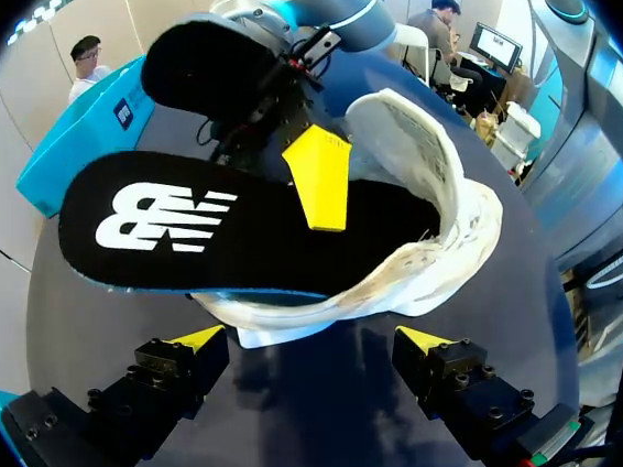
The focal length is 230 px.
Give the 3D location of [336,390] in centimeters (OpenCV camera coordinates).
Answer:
(2.1, 13.0, 16.1)

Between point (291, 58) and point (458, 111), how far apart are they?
7.138 feet

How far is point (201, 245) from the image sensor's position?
6.9cm

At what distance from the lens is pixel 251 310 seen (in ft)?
0.359

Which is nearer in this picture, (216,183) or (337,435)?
(216,183)

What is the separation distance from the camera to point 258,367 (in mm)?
172

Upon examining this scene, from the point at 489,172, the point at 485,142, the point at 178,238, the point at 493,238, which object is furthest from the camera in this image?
the point at 485,142

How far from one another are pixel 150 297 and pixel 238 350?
11.7cm

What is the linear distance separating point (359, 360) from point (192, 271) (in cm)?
16.4

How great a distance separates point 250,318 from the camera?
111 mm

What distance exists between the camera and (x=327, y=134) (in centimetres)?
9.2

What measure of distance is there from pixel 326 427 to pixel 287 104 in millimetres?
231

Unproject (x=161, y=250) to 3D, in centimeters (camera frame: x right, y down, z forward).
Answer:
(-4.5, 0.5, 5.9)

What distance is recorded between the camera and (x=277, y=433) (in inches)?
5.57

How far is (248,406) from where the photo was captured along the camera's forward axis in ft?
0.503

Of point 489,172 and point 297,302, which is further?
point 489,172

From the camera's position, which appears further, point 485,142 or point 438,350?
point 485,142

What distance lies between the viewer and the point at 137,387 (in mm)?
43

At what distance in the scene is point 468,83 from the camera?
4.200 ft

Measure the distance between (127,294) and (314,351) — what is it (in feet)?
0.721

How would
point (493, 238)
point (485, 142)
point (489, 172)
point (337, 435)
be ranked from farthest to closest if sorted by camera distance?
1. point (485, 142)
2. point (489, 172)
3. point (493, 238)
4. point (337, 435)

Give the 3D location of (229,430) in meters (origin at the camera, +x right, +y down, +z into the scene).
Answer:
(-0.073, 0.172, 0.140)

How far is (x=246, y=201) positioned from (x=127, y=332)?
234 millimetres
